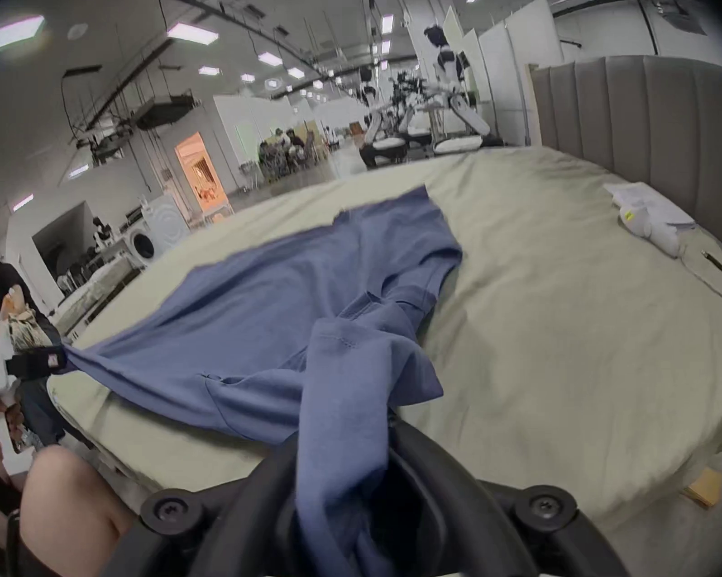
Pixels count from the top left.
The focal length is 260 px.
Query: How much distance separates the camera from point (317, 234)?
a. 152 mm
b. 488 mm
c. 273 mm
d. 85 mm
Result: b. 488 mm
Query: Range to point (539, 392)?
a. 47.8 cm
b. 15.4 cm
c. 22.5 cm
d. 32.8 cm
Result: b. 15.4 cm
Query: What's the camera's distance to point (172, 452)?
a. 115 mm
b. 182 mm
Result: b. 182 mm
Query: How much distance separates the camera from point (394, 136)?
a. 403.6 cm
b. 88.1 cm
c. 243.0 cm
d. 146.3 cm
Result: a. 403.6 cm
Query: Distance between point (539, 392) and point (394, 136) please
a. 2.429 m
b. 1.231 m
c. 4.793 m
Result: c. 4.793 m
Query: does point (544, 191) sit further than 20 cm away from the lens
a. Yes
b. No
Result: a. Yes
